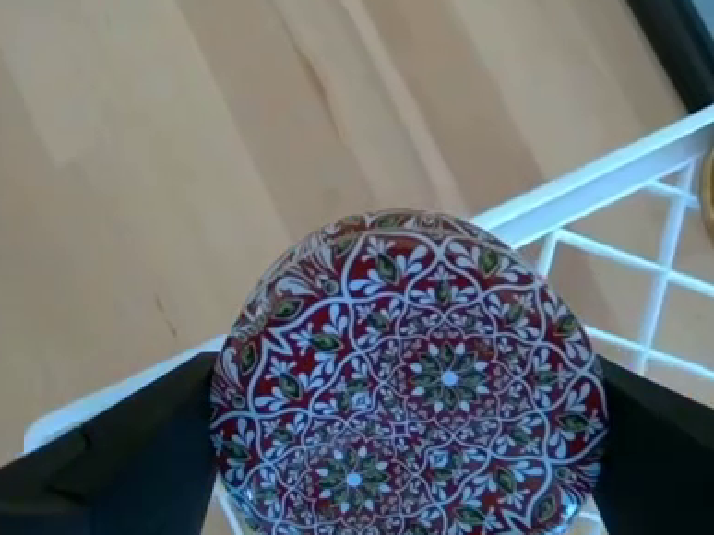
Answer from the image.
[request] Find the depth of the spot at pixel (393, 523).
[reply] ~8.9 cm
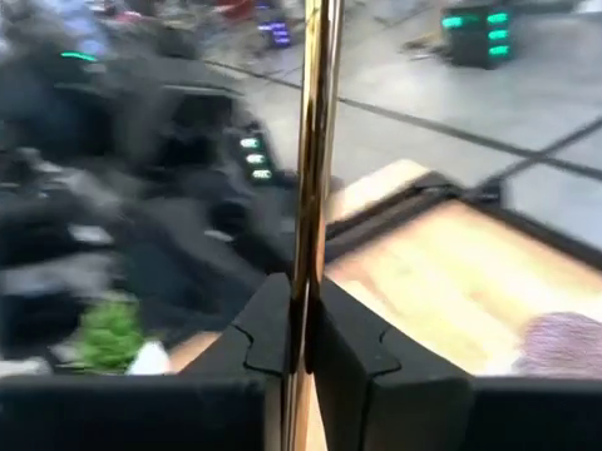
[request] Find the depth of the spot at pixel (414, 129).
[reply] ~295.2 cm
